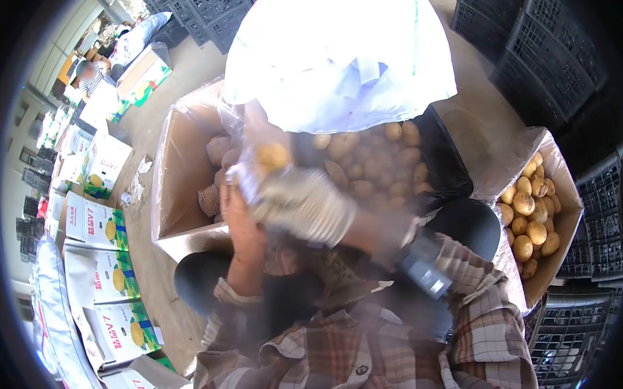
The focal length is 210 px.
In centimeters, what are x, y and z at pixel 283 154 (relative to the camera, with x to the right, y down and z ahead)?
(-4.5, -6.4, 32.4)

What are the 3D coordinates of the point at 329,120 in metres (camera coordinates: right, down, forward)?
(0.044, -0.184, 0.496)

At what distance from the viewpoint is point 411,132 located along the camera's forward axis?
0.54 meters

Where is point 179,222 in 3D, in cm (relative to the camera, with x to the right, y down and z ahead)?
(-38.6, 7.5, 51.5)

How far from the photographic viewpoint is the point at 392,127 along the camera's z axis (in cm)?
55.2

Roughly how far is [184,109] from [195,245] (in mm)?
467

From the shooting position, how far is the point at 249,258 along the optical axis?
287mm

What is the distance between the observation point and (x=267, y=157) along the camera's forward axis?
30.3 centimetres

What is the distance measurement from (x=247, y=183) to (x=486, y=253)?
0.38 metres

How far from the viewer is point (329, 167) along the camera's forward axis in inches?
21.80

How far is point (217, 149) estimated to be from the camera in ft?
2.30

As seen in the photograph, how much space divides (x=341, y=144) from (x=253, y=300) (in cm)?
45.7

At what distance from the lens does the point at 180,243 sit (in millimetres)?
410

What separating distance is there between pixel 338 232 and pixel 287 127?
0.33 m

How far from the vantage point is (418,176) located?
1.840 feet

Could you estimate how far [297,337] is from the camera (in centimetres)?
22.3
